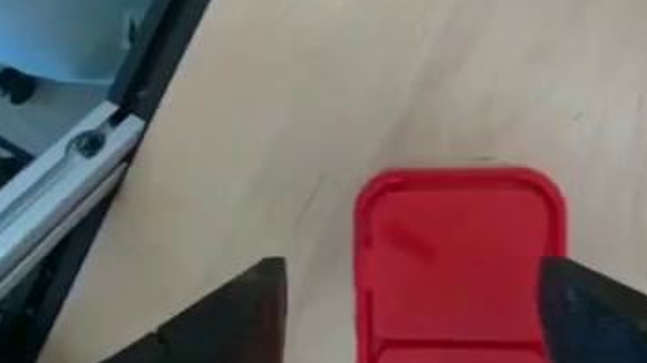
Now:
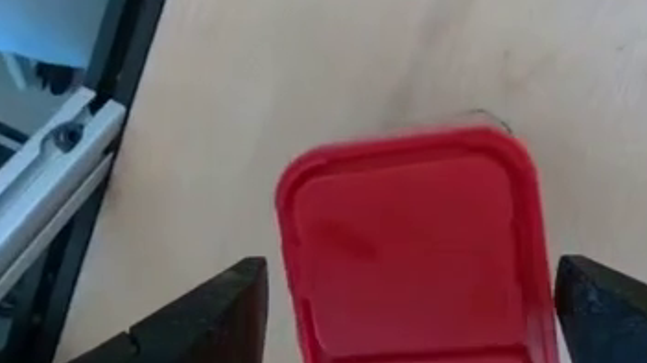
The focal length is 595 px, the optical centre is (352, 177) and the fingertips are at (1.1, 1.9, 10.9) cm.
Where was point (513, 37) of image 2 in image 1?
[491, 100]
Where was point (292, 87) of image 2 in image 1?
[299, 121]
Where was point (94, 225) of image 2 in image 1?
[99, 228]
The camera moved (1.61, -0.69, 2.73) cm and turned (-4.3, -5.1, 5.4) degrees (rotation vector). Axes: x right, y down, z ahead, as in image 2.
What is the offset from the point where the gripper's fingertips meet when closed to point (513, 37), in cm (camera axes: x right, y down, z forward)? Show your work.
Match in image 1: (491, 100)
Lens distortion: small
With the camera's turn undone = (491, 100) rotated by (4.3, 5.1, -5.4) degrees = (540, 36)
Parallax in x = 540 - 513 = 27 px
Pixels from centre = 540 - 352 = 188 px
Depth = (focal length · move right - pixels from centre · move ahead) / parallax = (595 · 1.61 - 188 · 2.73) / 27 = (957.95 - 513.24) / 27 = 444.71 / 27 = 16.5 cm
Right of the camera = (x - centre x) · depth / focal length = (513 - 352) · 16.5 / 595 = 4.5 cm
Down from the camera = (y - centre y) · depth / focal length = (37 - 177) · 16.5 / 595 = -3.9 cm
From the fingertips = (right, down, depth) - fingertips = (4.5, -3.9, 16.5) - (1.1, 1.9, 10.9) = (3.4, -5.8, 5.6) cm
Between the fingers? no
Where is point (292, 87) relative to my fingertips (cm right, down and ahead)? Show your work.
Match in image 1: (299, 121)
Lens distortion: small
With the camera's turn undone = (299, 121) rotated by (4.3, 5.1, -5.4) degrees = (345, 79)
Parallax in x = 345 - 292 = 53 px
Pixels from centre = 345 - 352 = -7 px
Depth = (focal length · move right - pixels from centre · move ahead) / parallax = (595 · 1.61 - (-7) · 2.73) / 53 = (957.95 - (-19.11)) / 53 = 977.06 / 53 = 18.4 cm
Right of the camera = (x - centre x) · depth / focal length = (292 - 352) · 18.4 / 595 = -1.9 cm
Down from the camera = (y - centre y) · depth / focal length = (87 - 177) · 18.4 / 595 = -2.8 cm
From the fingertips = (right, down, depth) - fingertips = (-1.9, -2.8, 18.4) - (1.1, 1.9, 10.9) = (-3.0, -4.7, 7.5) cm
Between the fingers? no
